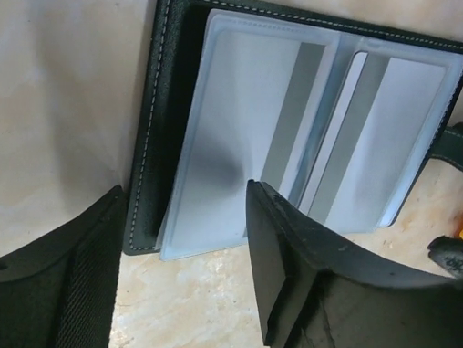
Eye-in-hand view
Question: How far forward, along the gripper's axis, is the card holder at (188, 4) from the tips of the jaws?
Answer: Ignoring sideways offset, the card holder at (188, 4) is ahead of the fingertips along the approach axis by 0.034 m.

